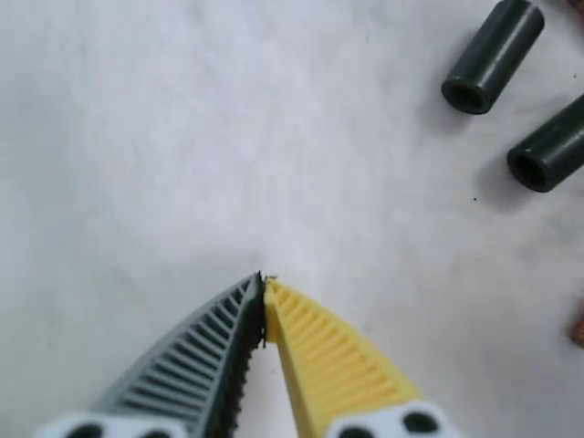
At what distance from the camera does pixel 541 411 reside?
13.4 centimetres

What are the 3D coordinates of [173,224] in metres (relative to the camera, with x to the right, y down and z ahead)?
(-0.043, 0.001, 0.149)

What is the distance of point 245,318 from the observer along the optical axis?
0.360ft

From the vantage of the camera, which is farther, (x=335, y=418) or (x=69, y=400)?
(x=69, y=400)

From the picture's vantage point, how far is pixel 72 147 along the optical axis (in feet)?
0.51

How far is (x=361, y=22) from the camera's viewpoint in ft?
0.50

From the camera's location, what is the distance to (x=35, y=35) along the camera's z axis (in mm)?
162

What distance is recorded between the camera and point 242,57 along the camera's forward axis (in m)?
0.15

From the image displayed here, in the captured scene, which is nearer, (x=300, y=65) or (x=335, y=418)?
(x=335, y=418)

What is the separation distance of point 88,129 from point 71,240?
4.2 cm

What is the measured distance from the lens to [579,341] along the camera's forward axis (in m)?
0.13

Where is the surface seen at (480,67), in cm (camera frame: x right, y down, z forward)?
(6.0, -4.9, 13.2)

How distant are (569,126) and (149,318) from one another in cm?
15.3

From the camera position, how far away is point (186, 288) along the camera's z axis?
14.6cm

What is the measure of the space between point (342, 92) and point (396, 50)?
0.98 inches

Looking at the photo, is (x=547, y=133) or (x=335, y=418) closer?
(x=335, y=418)

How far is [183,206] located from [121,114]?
0.04 metres

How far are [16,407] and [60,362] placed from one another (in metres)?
0.02

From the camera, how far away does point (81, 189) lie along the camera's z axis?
0.503ft

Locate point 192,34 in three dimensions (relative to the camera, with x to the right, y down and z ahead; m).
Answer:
(-0.038, -0.071, 0.157)

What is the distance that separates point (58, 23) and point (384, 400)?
177mm
